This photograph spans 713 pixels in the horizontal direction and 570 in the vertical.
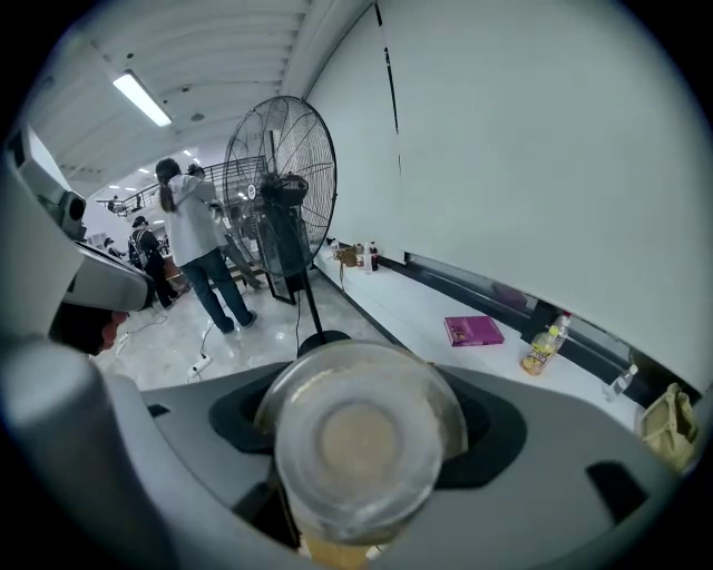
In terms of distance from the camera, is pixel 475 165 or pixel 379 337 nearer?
pixel 475 165

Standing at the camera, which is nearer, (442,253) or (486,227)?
(486,227)

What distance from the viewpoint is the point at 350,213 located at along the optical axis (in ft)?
4.863

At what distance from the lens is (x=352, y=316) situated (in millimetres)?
1480

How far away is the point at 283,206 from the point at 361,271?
836 millimetres

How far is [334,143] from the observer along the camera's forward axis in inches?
51.68

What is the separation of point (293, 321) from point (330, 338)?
1.617 ft

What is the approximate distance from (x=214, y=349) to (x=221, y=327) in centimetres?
21.7

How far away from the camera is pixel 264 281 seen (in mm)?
2233

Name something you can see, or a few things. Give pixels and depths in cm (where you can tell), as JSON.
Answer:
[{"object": "small clear round container", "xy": [362, 452]}, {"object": "pink book", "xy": [474, 328], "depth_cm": 64.9}, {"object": "bottle", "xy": [540, 347]}]

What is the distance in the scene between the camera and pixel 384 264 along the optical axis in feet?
4.536

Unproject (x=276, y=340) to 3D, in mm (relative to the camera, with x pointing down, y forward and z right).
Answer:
(458, 1263, -697)

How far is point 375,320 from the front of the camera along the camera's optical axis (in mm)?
1255

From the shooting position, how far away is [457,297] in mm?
898

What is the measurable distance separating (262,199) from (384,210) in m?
0.751

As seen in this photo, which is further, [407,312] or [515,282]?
[407,312]

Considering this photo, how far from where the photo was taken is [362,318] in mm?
1439

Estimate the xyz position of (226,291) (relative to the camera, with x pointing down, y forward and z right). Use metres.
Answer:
(0.059, 1.247, -1.181)
